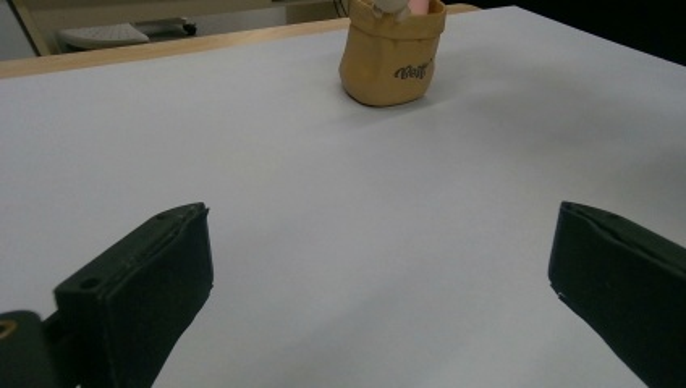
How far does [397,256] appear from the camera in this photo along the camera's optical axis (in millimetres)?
193

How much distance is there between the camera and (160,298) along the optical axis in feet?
0.221

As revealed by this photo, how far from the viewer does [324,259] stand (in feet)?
0.616

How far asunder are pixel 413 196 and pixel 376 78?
116 millimetres

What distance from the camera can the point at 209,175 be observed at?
0.749 ft

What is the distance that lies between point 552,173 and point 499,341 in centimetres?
15.5

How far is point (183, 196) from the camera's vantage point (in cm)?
21.3

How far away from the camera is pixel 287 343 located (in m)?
0.153

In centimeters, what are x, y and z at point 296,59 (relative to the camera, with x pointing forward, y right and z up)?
(37.4, -5.0, 14.5)

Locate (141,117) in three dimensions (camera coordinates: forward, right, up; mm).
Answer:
(271, -157, 60)

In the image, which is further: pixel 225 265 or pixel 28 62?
pixel 28 62

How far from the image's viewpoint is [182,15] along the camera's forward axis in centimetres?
127.0

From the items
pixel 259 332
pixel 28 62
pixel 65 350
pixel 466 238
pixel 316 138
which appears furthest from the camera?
pixel 28 62

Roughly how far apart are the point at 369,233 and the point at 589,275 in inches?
5.23

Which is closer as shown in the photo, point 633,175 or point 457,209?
point 457,209

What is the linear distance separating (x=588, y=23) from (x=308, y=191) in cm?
67.5

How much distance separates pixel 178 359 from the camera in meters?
0.144

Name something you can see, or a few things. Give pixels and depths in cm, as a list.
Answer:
- tan pouch (392, 55): 27.9 cm
